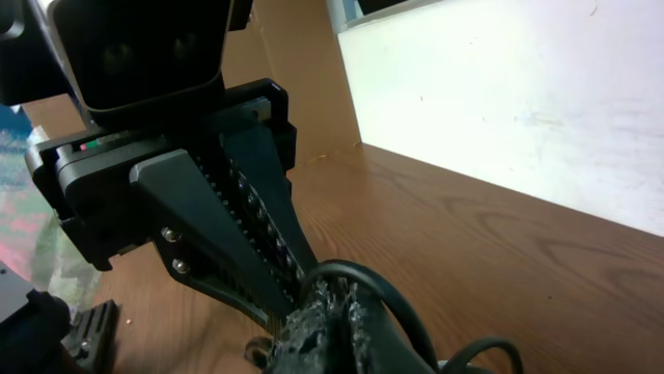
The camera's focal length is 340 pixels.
Operator: How much distance lies between the cardboard panel seen at (300, 73) and the white wall seen at (519, 94), point to point?
Robot: about 24.7 inches
Operator: How much distance lies between the point at (230, 73) and the point at (241, 301), point to point?
Robot: about 35.5 inches
Operator: How much distance lies between the point at (118, 302) and the point at (297, 247), point to point?
Robot: about 26.7 inches
